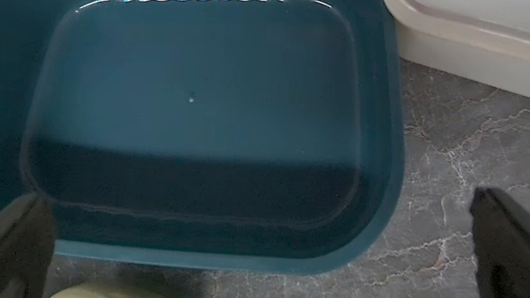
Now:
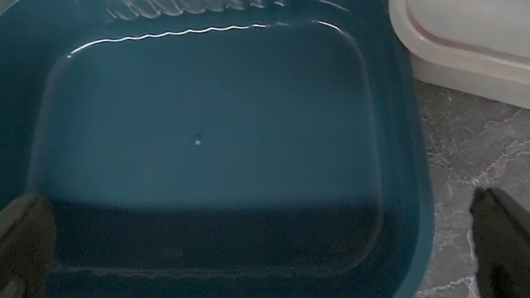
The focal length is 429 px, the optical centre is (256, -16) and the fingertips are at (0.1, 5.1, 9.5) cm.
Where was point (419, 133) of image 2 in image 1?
[399, 105]
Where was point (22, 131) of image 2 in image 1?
[26, 75]
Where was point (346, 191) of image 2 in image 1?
[327, 155]
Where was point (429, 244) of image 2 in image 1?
[397, 198]
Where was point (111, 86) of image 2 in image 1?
[114, 43]
